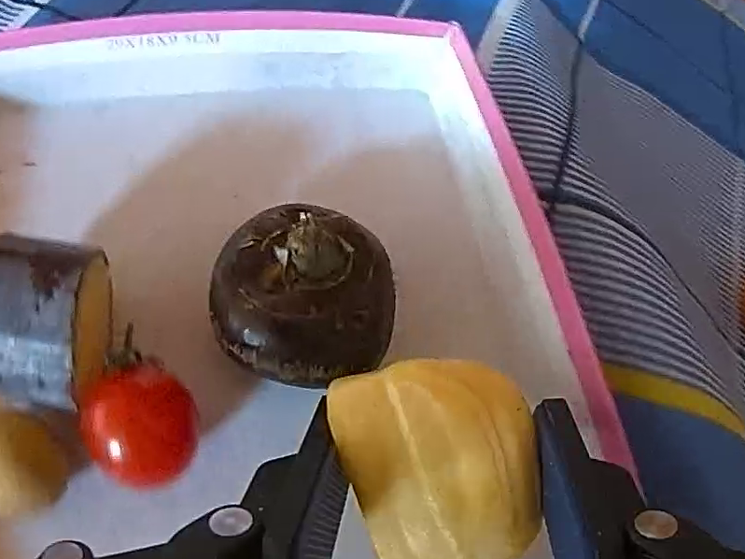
Before I pick it up, is the dark round root wider than 2 centimeters? (yes/no)
Yes
How far is the pink box from where the picture was taken? Give it in cm.
About 14.9 centimeters
Need the farther of the dark round root and the tomato from the camera.
The dark round root
